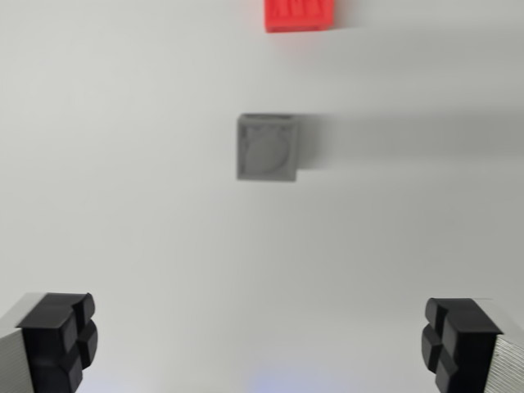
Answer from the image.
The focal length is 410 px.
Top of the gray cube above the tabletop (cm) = 5.3
